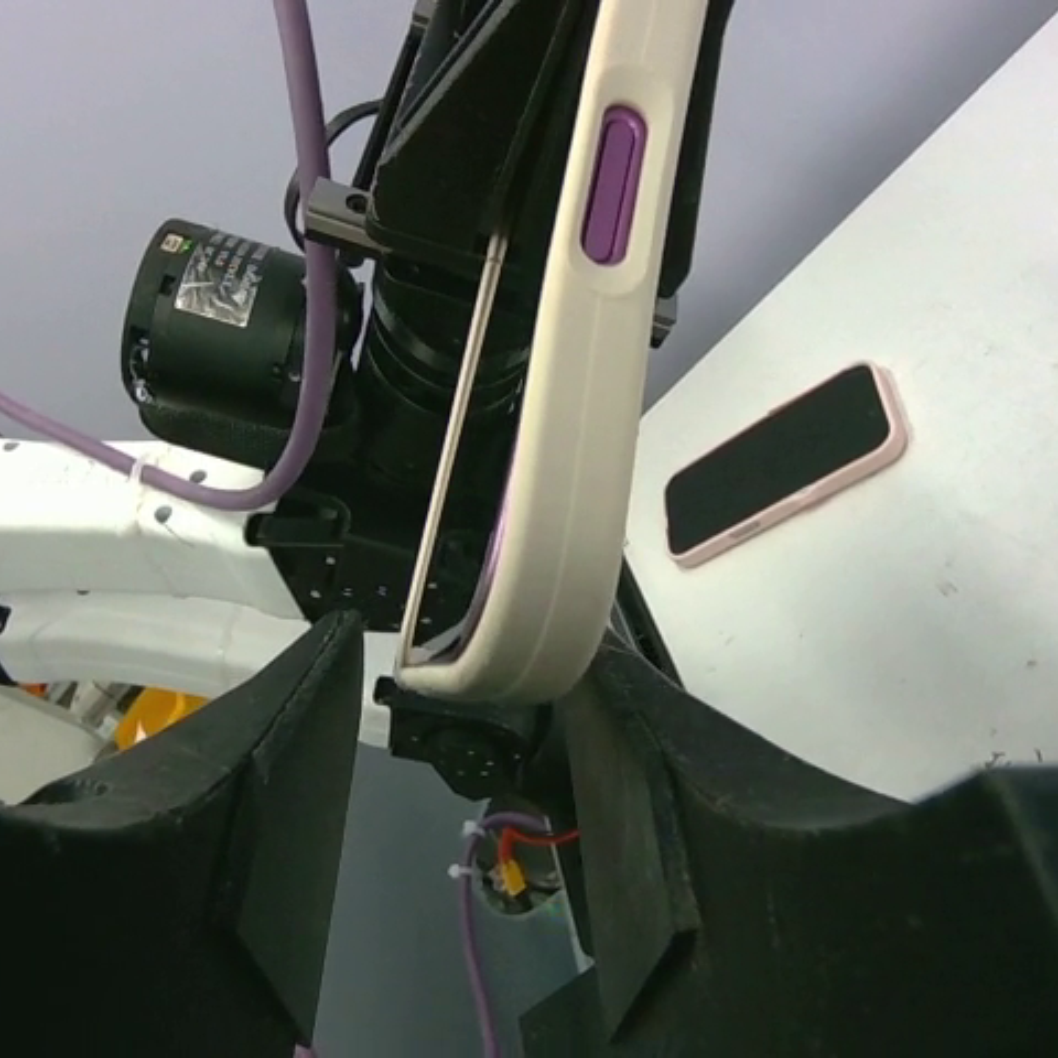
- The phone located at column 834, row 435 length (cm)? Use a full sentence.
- Physically, the phone located at column 834, row 435 is about 15.0 cm in length.
